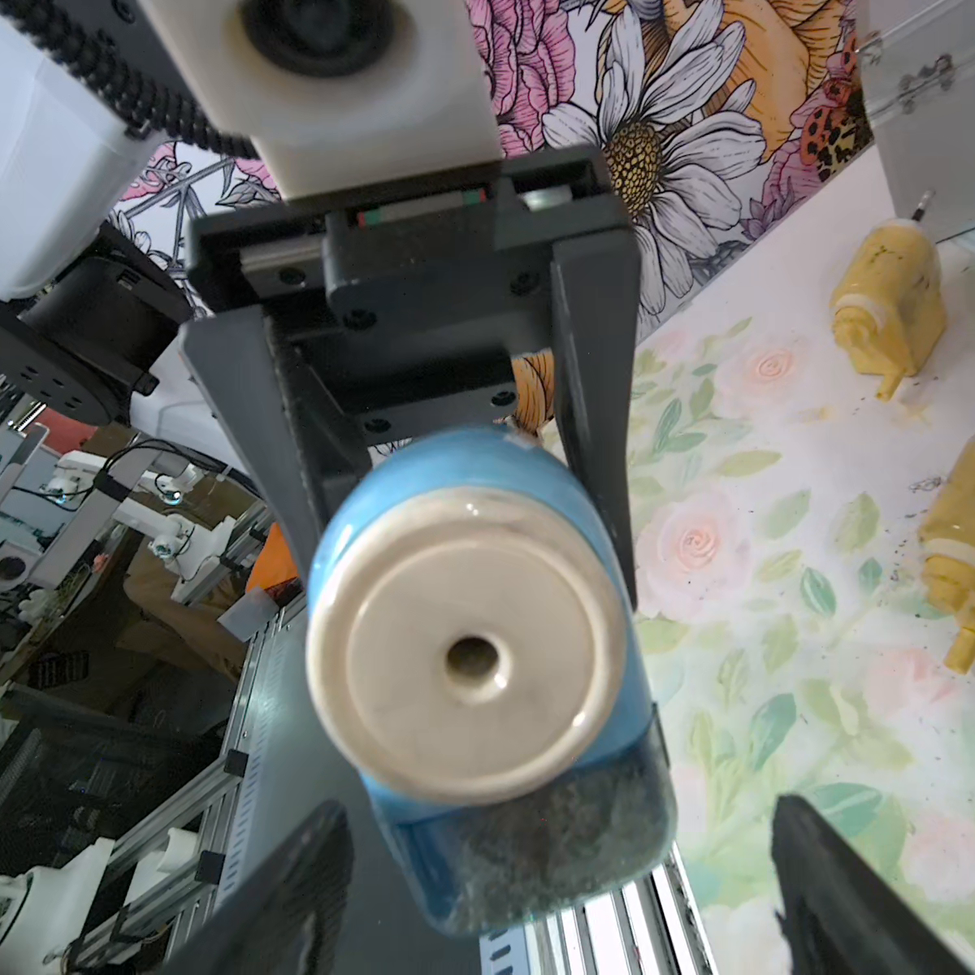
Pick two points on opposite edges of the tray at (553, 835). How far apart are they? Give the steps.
Physical size: about 5.5 cm
Edge pixels: (401, 867), (674, 800)
Size in the image = sqrt((674 - 401)^2 + (867 - 800)^2) = 281 px
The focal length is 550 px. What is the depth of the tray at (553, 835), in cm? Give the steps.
Depth = focal length * physical size / size in the image = 550 * 5.5 / 281 = 10.8 cm
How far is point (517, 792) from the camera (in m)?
0.09
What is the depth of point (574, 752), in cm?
9.4
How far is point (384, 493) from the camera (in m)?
0.10
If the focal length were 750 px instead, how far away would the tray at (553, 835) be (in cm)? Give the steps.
Depth = focal length * physical size / size in the image = 750 * 5.5 / 281 = 14.7 cm
